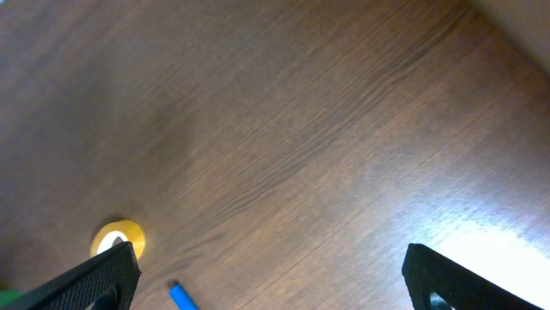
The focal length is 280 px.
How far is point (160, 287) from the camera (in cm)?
31.7
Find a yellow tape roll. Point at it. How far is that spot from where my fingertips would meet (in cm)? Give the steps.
Where the fingertips would meet: pixel (271, 256), depth ≈ 9.5 cm
Yellow tape roll: pixel (123, 229), depth ≈ 30.8 cm
Forward = object depth − fingertip depth = 30.8 − 9.5 = 21.3 cm
Right of the fingertips ≈ -16.6 cm
Down from the fingertips ≈ 4.9 cm
Distance = √(forward² + right² + down²) = √(21.3² + (-16.6)² + 4.9²) = 27.4 cm
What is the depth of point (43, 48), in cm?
35.6
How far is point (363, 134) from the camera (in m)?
0.305
